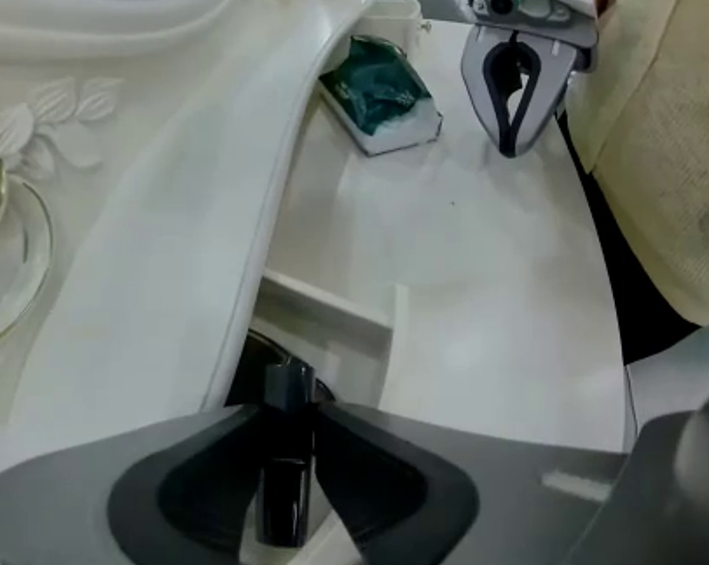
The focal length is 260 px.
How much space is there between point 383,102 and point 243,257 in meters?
0.231

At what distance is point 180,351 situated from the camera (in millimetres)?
96

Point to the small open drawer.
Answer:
[325, 323]

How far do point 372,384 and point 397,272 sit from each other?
89 mm

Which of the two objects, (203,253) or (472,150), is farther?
(472,150)

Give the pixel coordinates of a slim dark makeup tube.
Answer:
[282,480]

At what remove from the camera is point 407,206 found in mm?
239

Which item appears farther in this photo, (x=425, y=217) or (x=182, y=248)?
(x=425, y=217)

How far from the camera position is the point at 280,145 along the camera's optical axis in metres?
0.146

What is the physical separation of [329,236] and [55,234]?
0.204 metres

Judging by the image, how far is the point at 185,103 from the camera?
174mm

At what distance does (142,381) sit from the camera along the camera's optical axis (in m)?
0.090

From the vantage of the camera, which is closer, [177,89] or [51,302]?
[51,302]

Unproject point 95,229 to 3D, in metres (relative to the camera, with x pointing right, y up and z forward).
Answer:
(-0.168, 0.036, 0.118)

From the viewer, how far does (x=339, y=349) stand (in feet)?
0.566

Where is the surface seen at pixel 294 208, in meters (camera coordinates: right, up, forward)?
(-0.055, 0.071, 0.238)

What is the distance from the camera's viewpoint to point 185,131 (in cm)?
16.2

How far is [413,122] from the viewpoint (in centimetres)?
23.8

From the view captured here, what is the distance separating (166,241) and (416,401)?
7.41 inches
